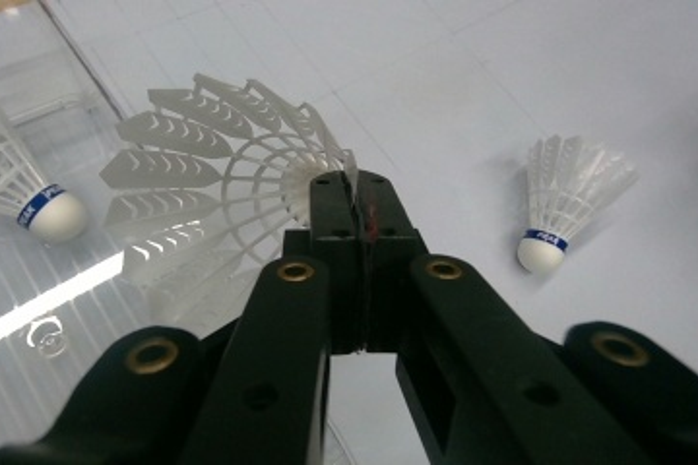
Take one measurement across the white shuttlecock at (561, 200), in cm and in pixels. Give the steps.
Real size ~ 4.7 cm
Edges: (528, 170), (587, 223)
Size in the image = sqrt((587 - 528)**2 + (223 - 170)**2) = 79 px
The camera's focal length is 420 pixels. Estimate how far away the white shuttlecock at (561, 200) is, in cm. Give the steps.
Depth = focal length * real size / size in the image = 420 * 4.7 / 79 = 25.0 cm
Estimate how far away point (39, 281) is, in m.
0.212
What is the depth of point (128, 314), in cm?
21.5
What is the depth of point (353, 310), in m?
0.088
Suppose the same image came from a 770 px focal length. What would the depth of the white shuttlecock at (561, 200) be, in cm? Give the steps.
Depth = focal length * real size / size in the image = 770 * 4.7 / 79 = 45.8 cm
